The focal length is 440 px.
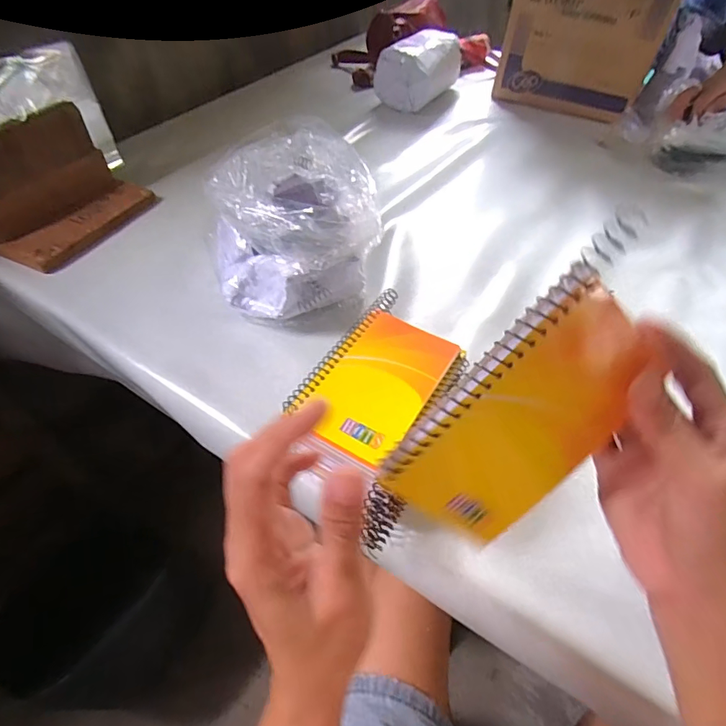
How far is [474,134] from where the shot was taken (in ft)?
2.793

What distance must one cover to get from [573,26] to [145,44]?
0.784 m

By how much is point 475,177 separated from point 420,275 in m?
0.244

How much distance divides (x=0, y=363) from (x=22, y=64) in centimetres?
47.7

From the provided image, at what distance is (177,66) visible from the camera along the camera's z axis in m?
0.895

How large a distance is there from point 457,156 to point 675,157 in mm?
369

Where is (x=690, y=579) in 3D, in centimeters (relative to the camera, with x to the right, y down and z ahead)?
(14.8, 9.8, 20.1)

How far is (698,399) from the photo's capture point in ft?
0.721

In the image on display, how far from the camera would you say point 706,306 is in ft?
1.778

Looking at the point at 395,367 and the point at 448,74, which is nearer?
the point at 395,367

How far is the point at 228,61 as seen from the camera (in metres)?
0.966

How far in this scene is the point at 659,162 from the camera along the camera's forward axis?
2.500ft

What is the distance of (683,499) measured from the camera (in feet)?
0.647

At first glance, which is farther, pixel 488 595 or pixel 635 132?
pixel 635 132

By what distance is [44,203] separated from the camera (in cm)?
62.2

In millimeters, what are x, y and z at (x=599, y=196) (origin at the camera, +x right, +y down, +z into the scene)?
(364, -257, 682)

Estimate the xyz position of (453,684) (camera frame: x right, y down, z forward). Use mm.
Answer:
(195, 690, 951)

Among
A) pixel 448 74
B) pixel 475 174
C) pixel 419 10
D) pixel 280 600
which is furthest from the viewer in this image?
pixel 419 10

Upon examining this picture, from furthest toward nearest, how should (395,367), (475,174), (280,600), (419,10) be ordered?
1. (419,10)
2. (475,174)
3. (395,367)
4. (280,600)

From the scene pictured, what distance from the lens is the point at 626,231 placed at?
0.606 m

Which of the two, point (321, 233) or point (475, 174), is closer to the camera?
point (321, 233)

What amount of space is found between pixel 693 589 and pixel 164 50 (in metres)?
1.110

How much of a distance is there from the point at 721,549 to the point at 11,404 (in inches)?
39.42
